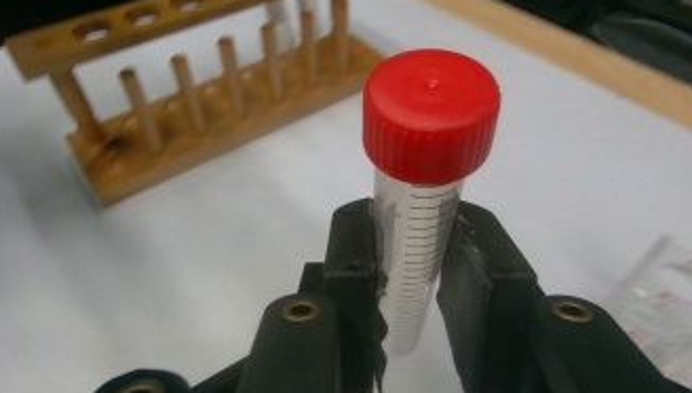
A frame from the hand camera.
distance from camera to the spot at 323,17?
Close to 46.1 centimeters.
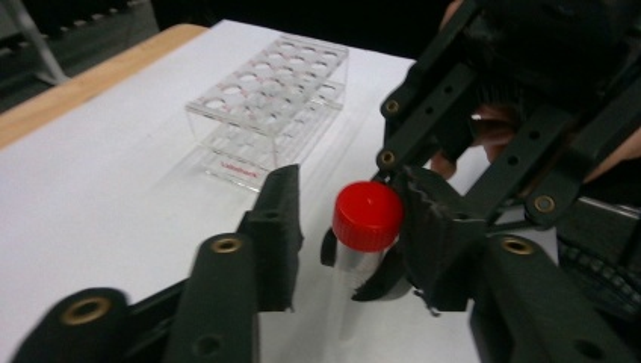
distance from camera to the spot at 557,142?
Close to 10.4 centimeters.
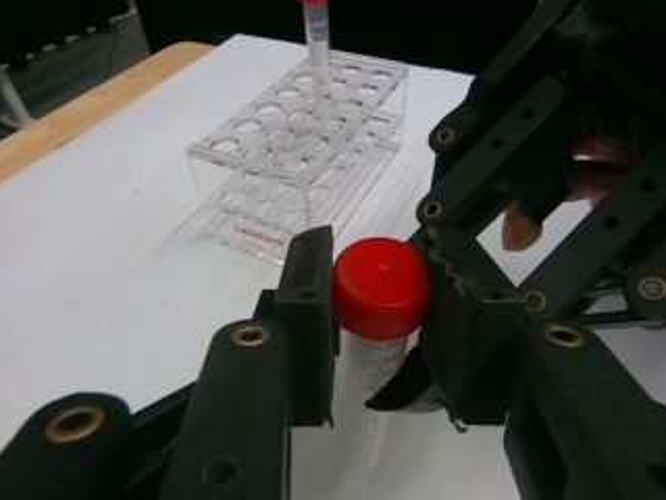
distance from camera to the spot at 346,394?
Close to 12.4 centimeters.
